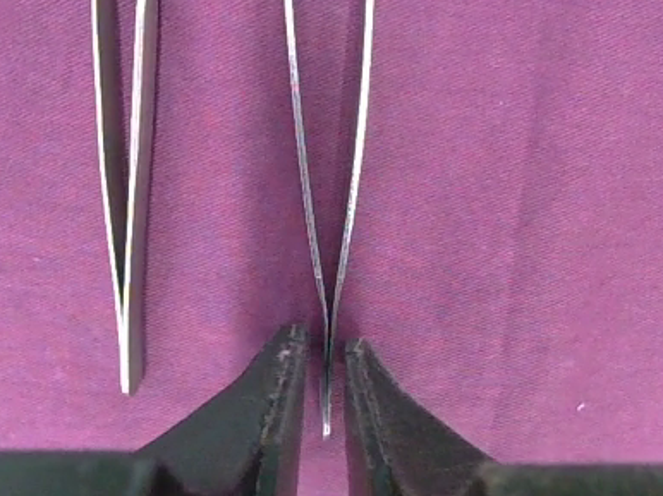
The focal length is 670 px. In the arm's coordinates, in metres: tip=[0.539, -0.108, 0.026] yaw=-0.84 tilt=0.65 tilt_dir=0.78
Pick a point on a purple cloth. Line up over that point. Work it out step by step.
Purple cloth: pixel (610, 239)
Where the gripper would land: (321, 345)
Offset right in the image: about 0.060 m
Offset up in the image: about 0.025 m
Image right, in the arm's axes = (cos(yaw), sin(yaw)) = (cos(-0.84), sin(-0.84)) = (0.667, -0.745)
Image up, in the arm's axes = (-sin(yaw), cos(yaw)) = (0.745, 0.667)
Move = offset right * image right + offset up * image up = 0.060 * (0.667, -0.745) + 0.025 * (0.745, 0.667) = (0.059, -0.028) m
New position = tip + move = (0.539, -0.108) + (0.059, -0.028) = (0.598, -0.136) m
Distance to move = sqrt(0.059^2 + (-0.028)^2) = 0.065 m
Lined up before moving (within 0.02 m)? 0.065 >= 0.02, so no
